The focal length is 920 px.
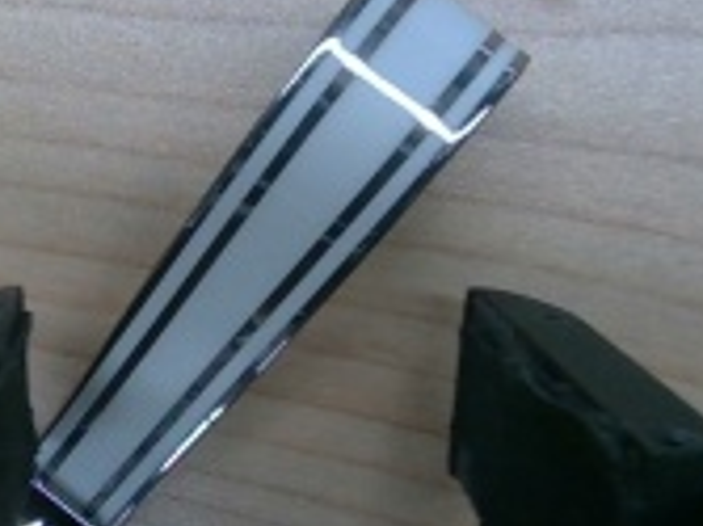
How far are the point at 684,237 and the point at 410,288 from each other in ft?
0.103

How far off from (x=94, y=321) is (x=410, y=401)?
0.133 ft

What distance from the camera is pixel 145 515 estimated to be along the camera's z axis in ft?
0.374

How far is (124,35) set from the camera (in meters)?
0.111

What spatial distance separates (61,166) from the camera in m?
0.111

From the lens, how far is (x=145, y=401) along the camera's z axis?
10.0cm

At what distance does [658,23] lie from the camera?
4.46 inches

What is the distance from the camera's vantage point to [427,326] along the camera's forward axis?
0.114 meters

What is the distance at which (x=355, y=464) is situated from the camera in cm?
11.5

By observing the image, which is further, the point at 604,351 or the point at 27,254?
the point at 27,254

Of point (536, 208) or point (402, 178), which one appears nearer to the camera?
point (402, 178)

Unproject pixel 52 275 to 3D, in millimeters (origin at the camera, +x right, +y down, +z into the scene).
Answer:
(-38, 2, 112)

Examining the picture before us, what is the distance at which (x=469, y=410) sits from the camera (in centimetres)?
9.1

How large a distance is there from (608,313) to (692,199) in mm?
16

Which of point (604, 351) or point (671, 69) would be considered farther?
point (671, 69)

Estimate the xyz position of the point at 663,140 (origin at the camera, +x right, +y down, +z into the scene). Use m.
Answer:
(0.035, -0.014, 0.114)

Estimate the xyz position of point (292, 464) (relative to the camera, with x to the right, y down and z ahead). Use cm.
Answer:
(-0.8, 2.5, 11.4)

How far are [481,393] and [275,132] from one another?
32mm

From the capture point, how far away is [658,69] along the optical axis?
0.372ft

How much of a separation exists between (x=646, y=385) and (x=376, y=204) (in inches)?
1.16

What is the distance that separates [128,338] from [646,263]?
0.199 feet
